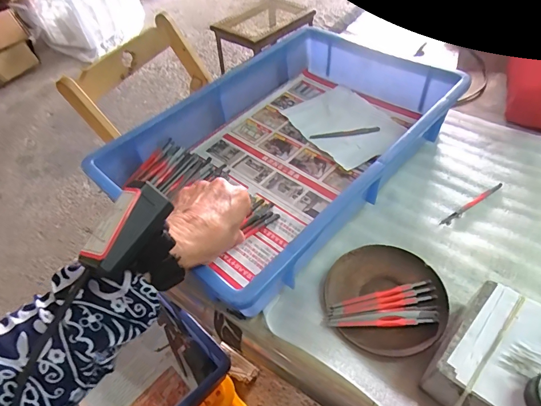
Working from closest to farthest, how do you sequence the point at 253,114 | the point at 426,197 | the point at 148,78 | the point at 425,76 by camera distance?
the point at 426,197 < the point at 425,76 < the point at 253,114 < the point at 148,78

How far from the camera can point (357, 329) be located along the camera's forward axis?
346 millimetres

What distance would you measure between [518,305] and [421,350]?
9.0 cm

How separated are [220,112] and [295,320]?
0.332 m

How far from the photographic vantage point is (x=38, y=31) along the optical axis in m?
1.810

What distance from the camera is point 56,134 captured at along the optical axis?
1.471 m

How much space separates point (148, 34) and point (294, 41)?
0.428 metres

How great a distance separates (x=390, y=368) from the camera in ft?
1.078

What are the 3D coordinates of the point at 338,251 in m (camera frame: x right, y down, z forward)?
(0.075, 0.054, 0.404)

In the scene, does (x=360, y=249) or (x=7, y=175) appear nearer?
(x=360, y=249)

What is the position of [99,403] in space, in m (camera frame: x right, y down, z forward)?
(-0.285, 0.334, 0.609)

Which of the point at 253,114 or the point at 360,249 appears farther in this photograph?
the point at 253,114

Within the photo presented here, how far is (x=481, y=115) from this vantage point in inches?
22.10

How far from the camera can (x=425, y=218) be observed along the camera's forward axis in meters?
0.432

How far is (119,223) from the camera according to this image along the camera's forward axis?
250mm

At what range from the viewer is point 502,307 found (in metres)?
0.299

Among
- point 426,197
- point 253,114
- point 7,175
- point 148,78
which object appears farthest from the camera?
point 148,78

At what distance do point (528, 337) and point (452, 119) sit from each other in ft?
1.139

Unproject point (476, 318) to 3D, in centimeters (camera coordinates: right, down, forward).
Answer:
(16.7, 9.3, 29.7)

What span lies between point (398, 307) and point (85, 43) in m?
2.159

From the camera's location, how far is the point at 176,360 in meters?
0.635

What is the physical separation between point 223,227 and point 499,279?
288 millimetres

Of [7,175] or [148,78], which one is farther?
[148,78]
